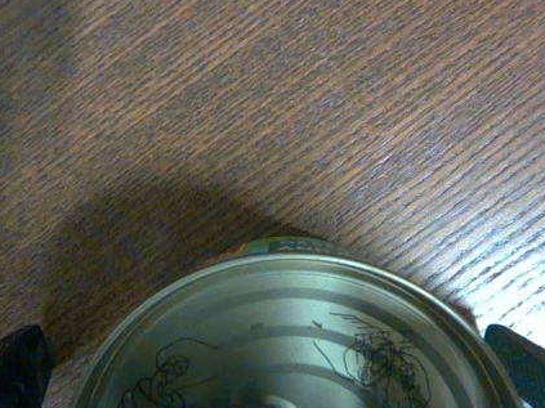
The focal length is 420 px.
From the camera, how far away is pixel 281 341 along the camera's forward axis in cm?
6.9

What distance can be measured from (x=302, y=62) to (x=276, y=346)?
0.065 metres

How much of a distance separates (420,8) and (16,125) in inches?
3.99

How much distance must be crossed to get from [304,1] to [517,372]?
9.1cm

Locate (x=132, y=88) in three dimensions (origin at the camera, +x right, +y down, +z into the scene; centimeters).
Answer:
(-3.4, -2.8, 9.9)

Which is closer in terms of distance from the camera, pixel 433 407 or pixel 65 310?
pixel 433 407

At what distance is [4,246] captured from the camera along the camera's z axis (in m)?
0.099

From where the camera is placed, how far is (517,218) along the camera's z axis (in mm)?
101

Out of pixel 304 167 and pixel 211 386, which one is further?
pixel 304 167

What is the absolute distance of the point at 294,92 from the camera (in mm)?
99

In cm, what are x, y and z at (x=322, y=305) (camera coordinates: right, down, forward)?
(0.8, 1.6, 6.8)

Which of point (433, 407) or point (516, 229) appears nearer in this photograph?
point (433, 407)

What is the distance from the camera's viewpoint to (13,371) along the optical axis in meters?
0.079

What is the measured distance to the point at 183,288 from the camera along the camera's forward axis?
6.6cm

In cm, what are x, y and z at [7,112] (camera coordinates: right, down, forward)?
(-6.4, -2.2, 9.9)

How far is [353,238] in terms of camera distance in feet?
0.329

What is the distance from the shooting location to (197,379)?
0.069 meters

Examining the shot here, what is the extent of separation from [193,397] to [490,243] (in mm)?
76

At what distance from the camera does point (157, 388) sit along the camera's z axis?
0.225 feet
